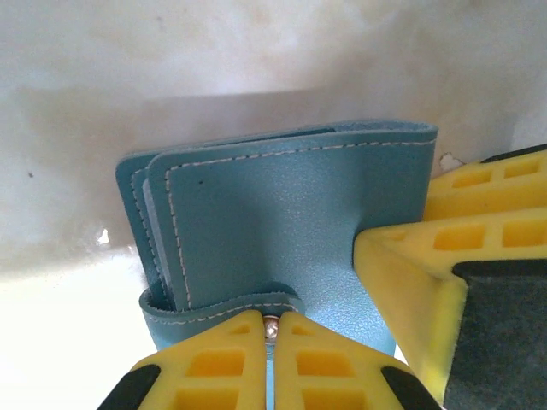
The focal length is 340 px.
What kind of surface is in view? A pale, mottled, slightly glossy surface
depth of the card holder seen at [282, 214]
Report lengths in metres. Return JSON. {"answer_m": 0.084}
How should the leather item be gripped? Gently, by its edges, keeping it closed
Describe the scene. A blue-teal leather wallet or card holder with light stitching lies on a pale, mottled surface. Yellow gripper fingers with dark pads reach in from the bottom and right edges. Bright light washes out the lower left of the surface.
